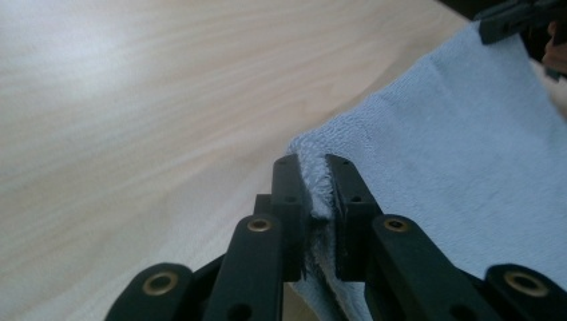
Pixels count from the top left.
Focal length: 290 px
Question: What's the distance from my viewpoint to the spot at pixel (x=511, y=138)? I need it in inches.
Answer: about 10 inches

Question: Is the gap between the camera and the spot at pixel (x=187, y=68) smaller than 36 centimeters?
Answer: yep

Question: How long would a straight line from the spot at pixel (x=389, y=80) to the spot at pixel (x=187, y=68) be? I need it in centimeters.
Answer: about 19 centimeters

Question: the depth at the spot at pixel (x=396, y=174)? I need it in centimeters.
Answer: about 19 centimeters

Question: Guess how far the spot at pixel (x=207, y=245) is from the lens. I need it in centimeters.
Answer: about 13 centimeters

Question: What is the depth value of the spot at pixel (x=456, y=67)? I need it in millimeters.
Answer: about 260 millimeters

